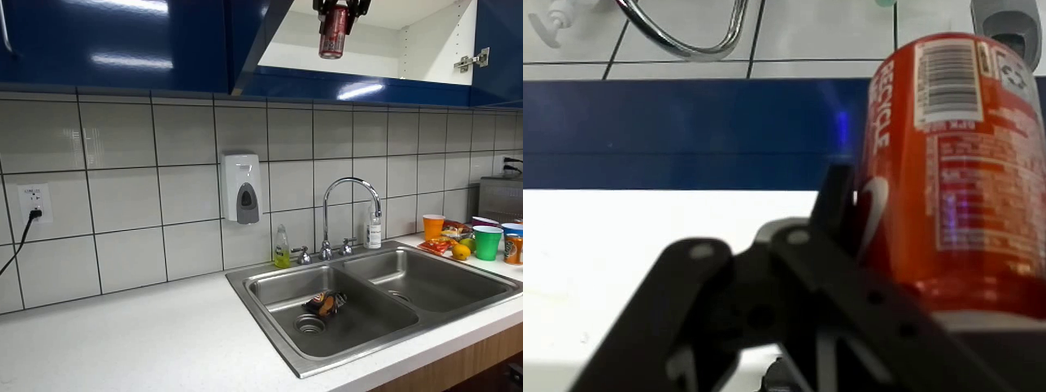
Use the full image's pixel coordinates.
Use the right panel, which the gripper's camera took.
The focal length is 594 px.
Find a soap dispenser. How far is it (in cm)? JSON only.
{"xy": [1007, 14], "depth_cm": 69.0}
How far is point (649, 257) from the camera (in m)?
0.328
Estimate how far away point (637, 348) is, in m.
0.090
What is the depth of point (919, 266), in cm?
12.4
